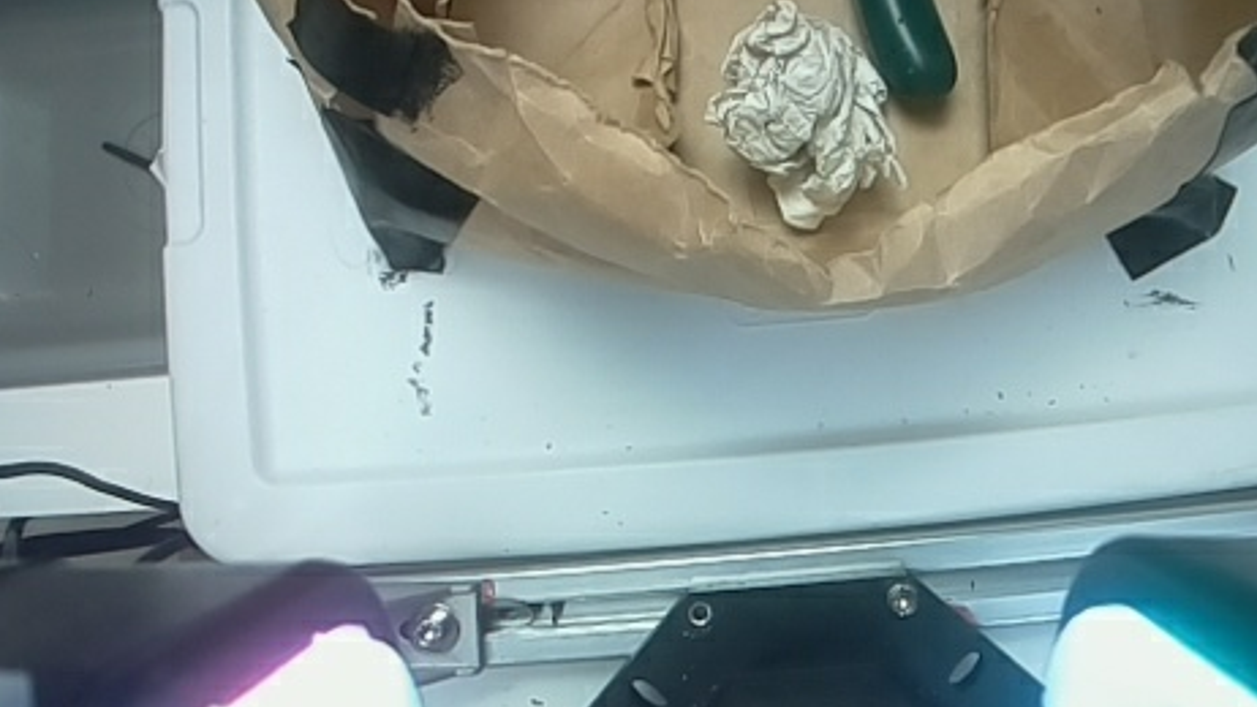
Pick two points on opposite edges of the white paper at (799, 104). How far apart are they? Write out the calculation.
True size ≈ 5.6 cm
Opposite edges: (743, 30), (863, 189)
Apparent size = sqrt((863 - 743)^2 + (189 - 30)^2) = 199 px
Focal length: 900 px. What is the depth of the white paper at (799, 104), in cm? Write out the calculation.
Depth = focal length * true size / apparent size = 900 * 5.6 / 199 = 25.3 cm
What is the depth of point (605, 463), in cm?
27.9
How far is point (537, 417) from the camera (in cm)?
28.1
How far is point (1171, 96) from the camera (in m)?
0.156
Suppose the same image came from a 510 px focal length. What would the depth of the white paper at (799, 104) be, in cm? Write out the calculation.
Depth = focal length * true size / apparent size = 510 * 5.6 / 199 = 14.4 cm
